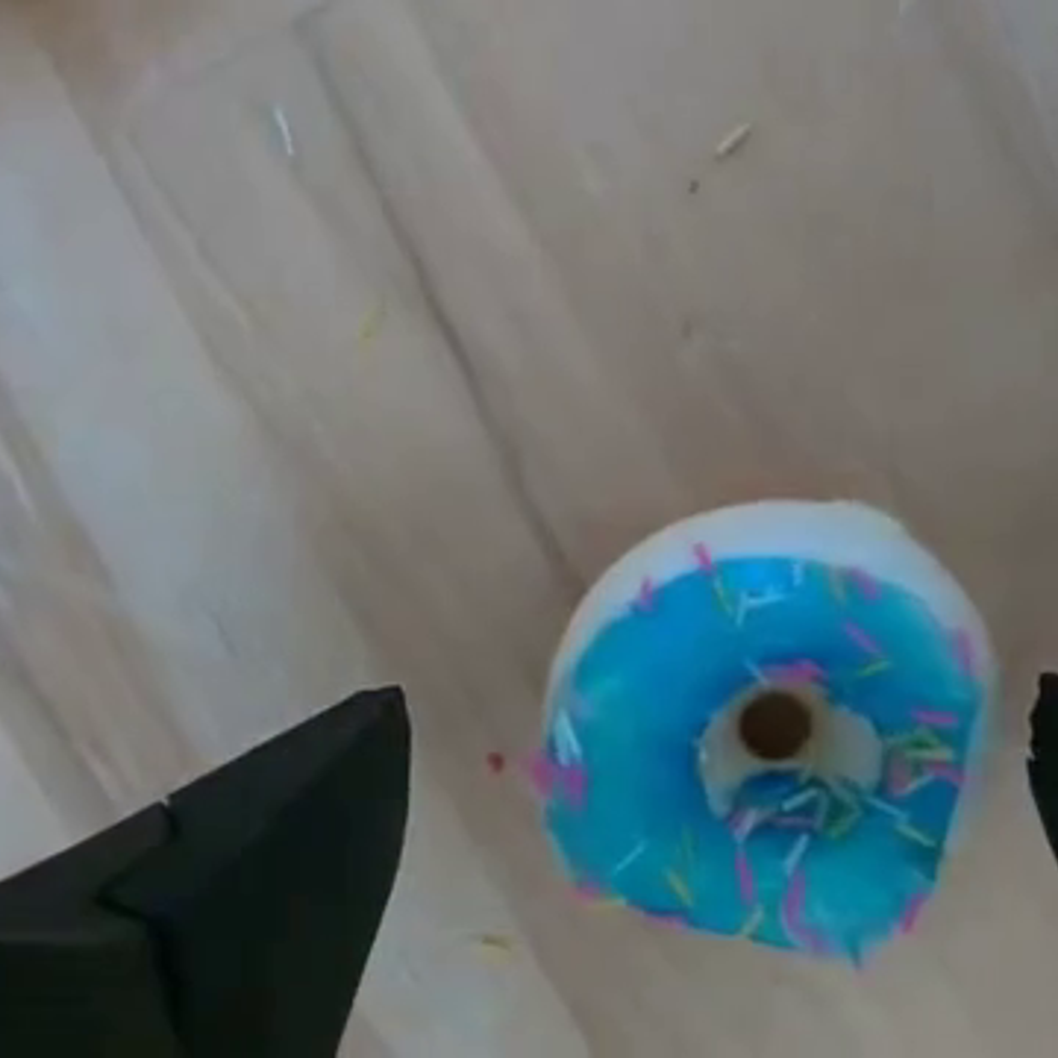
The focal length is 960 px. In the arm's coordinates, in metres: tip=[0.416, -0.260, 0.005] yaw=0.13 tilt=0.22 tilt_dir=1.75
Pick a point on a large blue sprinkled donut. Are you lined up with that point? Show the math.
Large blue sprinkled donut: at (706, 645)
Spot straight below the gripper: (712, 704)
Error right in the picture ≈ -0.002 m
Error up in the picture ≈ 0.010 m
Picture right, in the arm's axes = (cos(yaw), sin(yaw)) = (cos(0.13), sin(0.13)) = (0.992, 0.130)
Picture up, in the arm's axes = (-sin(yaw), cos(yaw)) = (-0.130, 0.992)
Move = error right × picture right + error up × picture up = -0.002 × (0.992, 0.130) + 0.010 × (-0.130, 0.992) = (-0.003, 0.010) m
New position = tip + move = (0.416, -0.260) + (-0.003, 0.010) = (0.413, -0.250) m
Distance to move = √((-0.003)² + 0.010²) = 0.010 m
Lined up (within 0.02 m)? 0.010 < 0.02, so yes
